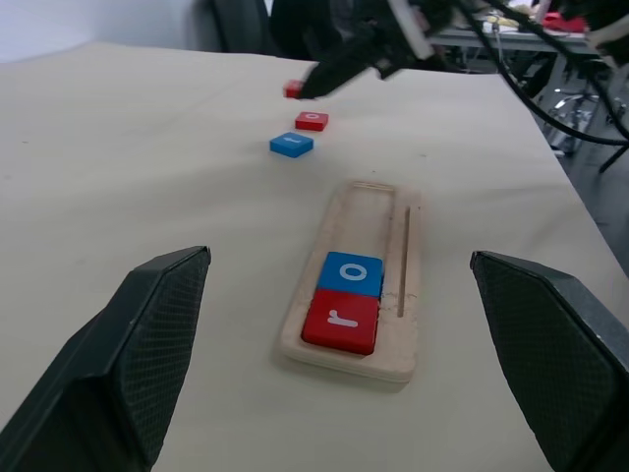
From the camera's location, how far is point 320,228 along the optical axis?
0.884ft

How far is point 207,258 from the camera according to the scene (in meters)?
0.104

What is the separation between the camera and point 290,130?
1.436 ft

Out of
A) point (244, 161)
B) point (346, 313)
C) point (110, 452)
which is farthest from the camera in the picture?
point (244, 161)

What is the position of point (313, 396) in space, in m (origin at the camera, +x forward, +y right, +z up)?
(0.171, -0.001, -0.070)

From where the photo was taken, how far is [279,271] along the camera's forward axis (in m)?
0.237

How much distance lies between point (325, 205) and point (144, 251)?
13.5 cm

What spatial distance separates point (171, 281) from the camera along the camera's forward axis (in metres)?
0.077

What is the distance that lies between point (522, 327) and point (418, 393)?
107mm

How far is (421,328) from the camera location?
20.4cm

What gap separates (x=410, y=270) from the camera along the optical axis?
229mm

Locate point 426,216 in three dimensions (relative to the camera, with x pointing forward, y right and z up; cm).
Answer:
(29.2, 8.3, 1.6)

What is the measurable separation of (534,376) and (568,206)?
0.298m

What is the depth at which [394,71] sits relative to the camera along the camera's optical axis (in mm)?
296

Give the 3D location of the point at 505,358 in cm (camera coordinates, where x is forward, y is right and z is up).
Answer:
(8.6, 4.2, -2.7)

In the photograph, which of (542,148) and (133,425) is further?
(542,148)

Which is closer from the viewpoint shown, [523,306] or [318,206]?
[523,306]

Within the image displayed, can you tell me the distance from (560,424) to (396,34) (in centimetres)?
26.6

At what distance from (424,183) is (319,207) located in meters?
0.099

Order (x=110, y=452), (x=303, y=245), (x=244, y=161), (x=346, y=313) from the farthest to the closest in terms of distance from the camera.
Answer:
1. (x=244, y=161)
2. (x=303, y=245)
3. (x=346, y=313)
4. (x=110, y=452)

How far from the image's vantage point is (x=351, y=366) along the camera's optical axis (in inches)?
6.98

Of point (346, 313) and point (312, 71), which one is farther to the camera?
point (312, 71)

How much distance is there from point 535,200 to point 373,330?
225 millimetres
